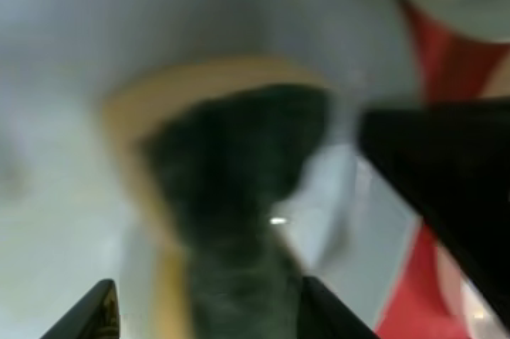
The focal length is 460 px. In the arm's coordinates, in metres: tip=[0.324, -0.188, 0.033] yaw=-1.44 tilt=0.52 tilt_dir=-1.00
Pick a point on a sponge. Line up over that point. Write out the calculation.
Sponge: at (225, 224)
Going straight down, the gripper lands at: (173, 263)
Gap right in the picture ~ 0.010 m
Gap up in the picture ~ 0.012 m
Picture right, in the arm's axes = (cos(yaw), sin(yaw)) = (cos(-1.44), sin(-1.44)) = (0.130, -0.991)
Picture up, in the arm's axes = (-sin(yaw), cos(yaw)) = (0.991, 0.130)
Move = gap right * picture right + gap up * picture up = 0.010 * (0.130, -0.991) + 0.012 * (0.991, 0.130) = (0.013, -0.008) m
Goal = tip + move = (0.324, -0.188) + (0.013, -0.008) = (0.337, -0.196) m
Length of the move = sqrt(0.013**2 + (-0.008)**2) = 0.015 m
Lined up before the move (within 0.02 m)? 0.015 < 0.02, so yes
